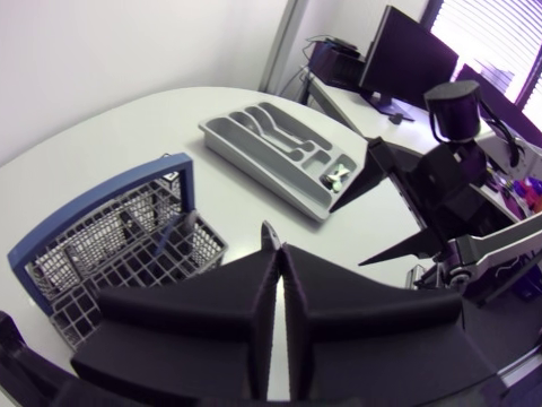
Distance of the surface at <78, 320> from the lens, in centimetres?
17.5cm.
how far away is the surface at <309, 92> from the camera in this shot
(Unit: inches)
55.7in.
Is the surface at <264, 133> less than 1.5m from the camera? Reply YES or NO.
YES.
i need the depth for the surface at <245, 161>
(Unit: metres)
0.534m.
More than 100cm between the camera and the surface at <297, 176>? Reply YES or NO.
NO.
